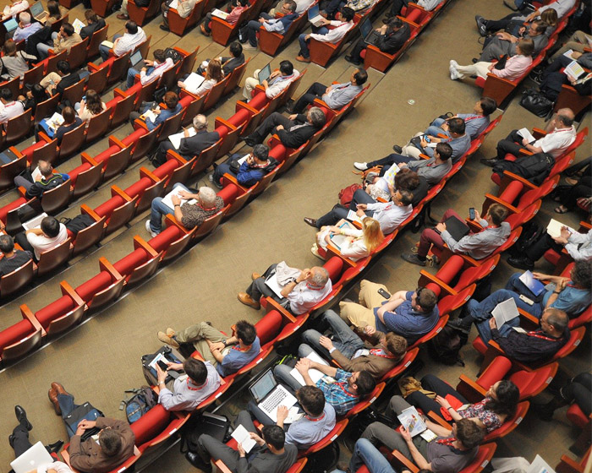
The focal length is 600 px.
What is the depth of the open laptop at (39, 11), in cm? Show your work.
Opposite edges: (33, 3), (43, 18)
Physical size ≈ 21.4 cm
Size in the image = sqrt((43 - 33)^2 + (18 - 3)^2) = 18 px
Distance = focal length * physical size / size in the image = 600 * 21.4 / 18 = 713.3 cm
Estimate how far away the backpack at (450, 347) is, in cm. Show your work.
Opposite edges: (426, 343), (466, 343)
Physical size ≈ 29.9 cm
Size in the image = 466 - 426 = 40 px
Distance = focal length * physical size / size in the image = 600 * 29.9 / 40 = 448.5 cm
